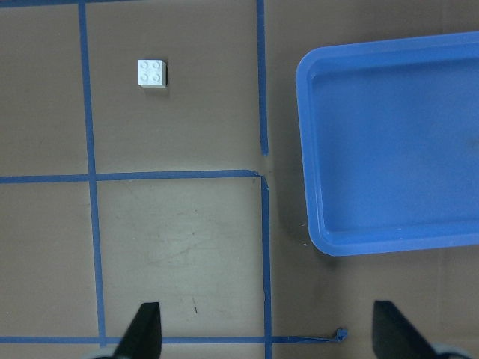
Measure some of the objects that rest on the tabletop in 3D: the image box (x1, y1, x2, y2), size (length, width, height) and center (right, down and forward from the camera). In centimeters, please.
white toy brick: [138, 59, 167, 88], [3.4, 3.2, 2.1], [-11.5, -13.9, 46.4] cm

